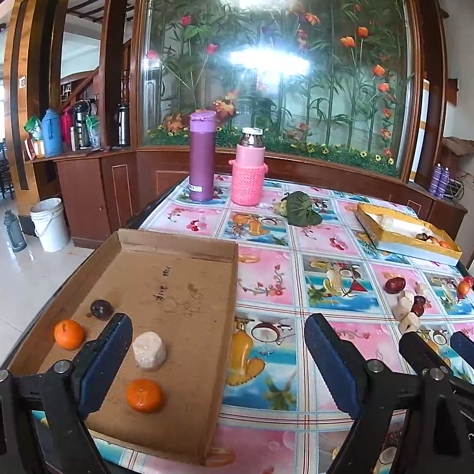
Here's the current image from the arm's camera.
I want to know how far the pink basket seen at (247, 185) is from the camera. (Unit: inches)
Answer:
About 21.8in.
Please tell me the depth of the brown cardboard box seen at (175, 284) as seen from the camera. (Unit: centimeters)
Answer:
About 33.1cm.
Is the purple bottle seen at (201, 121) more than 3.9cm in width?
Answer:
Yep.
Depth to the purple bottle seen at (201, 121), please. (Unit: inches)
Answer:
About 19.4in.
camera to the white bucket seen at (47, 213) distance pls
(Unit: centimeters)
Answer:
About 148.0cm.
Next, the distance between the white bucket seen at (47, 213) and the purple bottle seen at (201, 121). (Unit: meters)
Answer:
About 1.604m.
